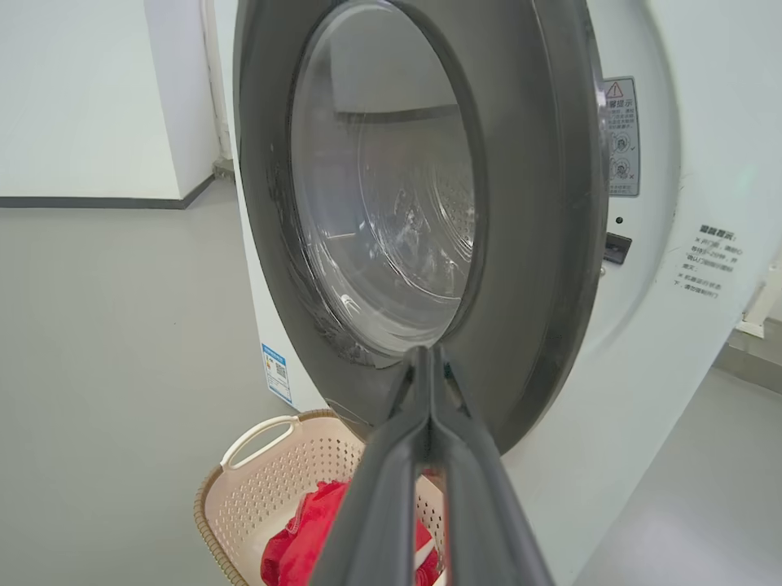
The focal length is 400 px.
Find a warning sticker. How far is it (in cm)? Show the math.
Pixel: (621, 94)
Edges: (620, 78), (625, 195)
Apparent size = √((625 − 620)² + (195 − 78)²) = 117 px
Physical size ≈ 8.0 cm
Distance from the camera = focal length × physical size / apparent size = 400 × 8.0 / 117 = 27.4 cm
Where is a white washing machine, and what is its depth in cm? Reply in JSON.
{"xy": [526, 172], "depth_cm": 19.2}
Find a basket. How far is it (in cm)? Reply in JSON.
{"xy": [255, 489], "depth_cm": 50.8}
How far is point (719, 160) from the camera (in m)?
0.237
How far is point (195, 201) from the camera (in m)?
1.742
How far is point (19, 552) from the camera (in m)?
0.474
